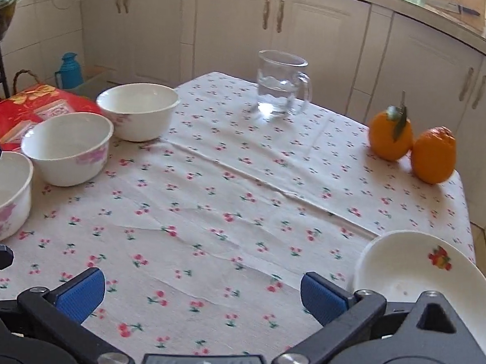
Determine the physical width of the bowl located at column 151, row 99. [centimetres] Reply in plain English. 8.9 centimeters or so.
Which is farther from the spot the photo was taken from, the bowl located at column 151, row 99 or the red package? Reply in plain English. Looks like the red package.
